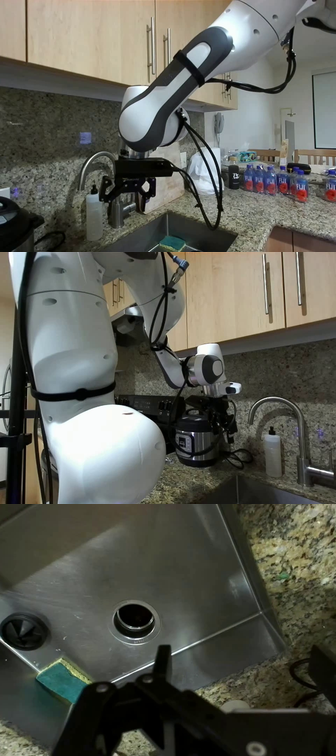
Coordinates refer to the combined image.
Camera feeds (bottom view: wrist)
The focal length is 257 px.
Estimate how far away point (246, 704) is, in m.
0.496
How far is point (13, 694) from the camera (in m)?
0.523
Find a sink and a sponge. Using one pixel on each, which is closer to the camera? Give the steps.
Sink: pixel (185, 574), depth: about 54.2 cm
Sponge: pixel (61, 682), depth: about 60.6 cm
Depths: 54.2 < 60.6
Answer: sink
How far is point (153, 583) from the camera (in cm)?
54.3
